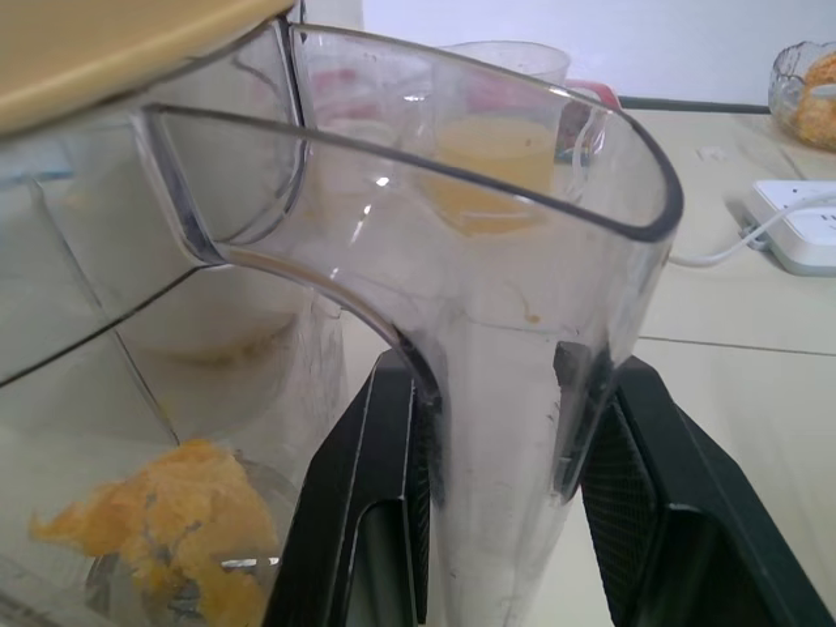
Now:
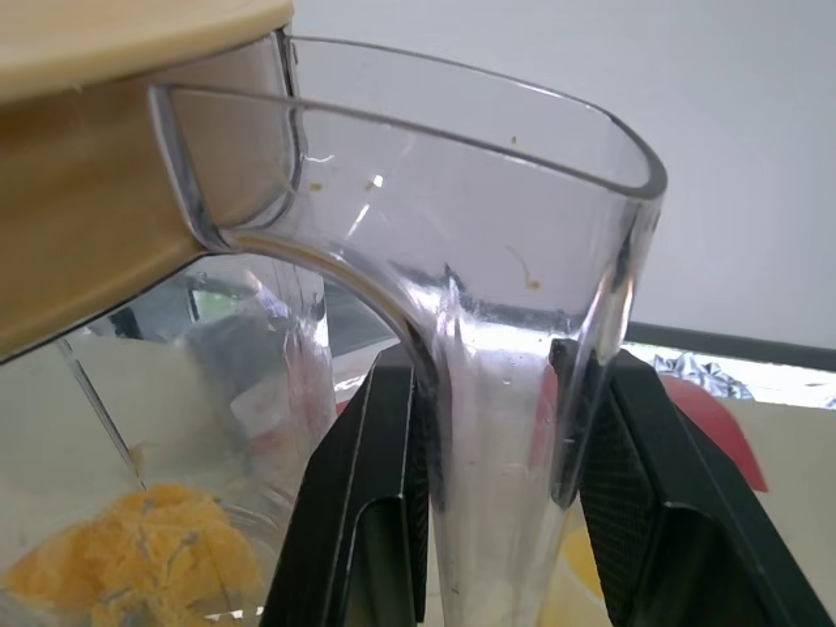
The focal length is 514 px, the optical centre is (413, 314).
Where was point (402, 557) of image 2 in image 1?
on the gripper
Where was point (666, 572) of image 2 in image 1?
on the gripper
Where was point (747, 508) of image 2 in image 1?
on the gripper
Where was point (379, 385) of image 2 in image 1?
on the gripper
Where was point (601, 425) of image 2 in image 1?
on the gripper
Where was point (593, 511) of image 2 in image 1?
on the gripper
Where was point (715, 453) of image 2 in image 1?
on the gripper
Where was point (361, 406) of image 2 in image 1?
on the gripper
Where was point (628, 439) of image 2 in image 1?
on the gripper
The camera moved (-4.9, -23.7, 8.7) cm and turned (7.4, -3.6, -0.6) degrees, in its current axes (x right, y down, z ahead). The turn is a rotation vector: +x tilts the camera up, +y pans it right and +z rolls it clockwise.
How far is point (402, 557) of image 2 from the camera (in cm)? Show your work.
In image 1: it moves with the camera, so can't triangulate
Depth by eye ≈ 6.3 cm
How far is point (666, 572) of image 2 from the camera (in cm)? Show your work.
In image 1: it moves with the camera, so can't triangulate
Depth by eye ≈ 6.1 cm
